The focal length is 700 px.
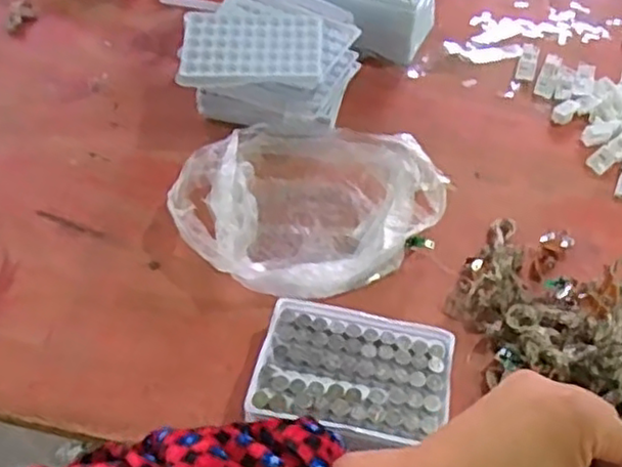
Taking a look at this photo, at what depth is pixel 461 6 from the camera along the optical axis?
838 millimetres

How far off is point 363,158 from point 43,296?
29.1 centimetres

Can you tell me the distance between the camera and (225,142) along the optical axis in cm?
57.7

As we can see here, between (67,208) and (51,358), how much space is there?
146mm

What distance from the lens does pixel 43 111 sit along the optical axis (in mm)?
678

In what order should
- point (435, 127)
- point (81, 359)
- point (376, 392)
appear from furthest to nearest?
1. point (435, 127)
2. point (81, 359)
3. point (376, 392)

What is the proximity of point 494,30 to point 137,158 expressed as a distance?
0.434m

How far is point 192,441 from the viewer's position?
32.3 centimetres

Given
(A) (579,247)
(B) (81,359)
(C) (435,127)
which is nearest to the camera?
(B) (81,359)

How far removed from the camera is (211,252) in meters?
0.527

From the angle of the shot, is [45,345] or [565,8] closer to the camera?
[45,345]

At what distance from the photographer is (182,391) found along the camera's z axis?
0.492 meters

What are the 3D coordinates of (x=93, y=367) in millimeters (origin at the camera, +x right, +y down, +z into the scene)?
(-154, 95, 503)

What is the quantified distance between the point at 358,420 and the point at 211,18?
40.1cm

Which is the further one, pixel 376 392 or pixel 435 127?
pixel 435 127

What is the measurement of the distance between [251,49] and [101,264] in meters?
0.229

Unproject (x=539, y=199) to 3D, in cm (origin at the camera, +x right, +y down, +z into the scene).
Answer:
(21.2, -3.2, 64.6)

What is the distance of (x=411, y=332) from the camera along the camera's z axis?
488 mm

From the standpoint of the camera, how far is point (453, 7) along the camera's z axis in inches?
32.89

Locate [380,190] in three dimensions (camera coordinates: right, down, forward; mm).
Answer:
(60, -37, 612)

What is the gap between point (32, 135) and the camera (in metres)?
0.658

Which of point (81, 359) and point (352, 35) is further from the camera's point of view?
point (352, 35)

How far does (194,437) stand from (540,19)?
691mm
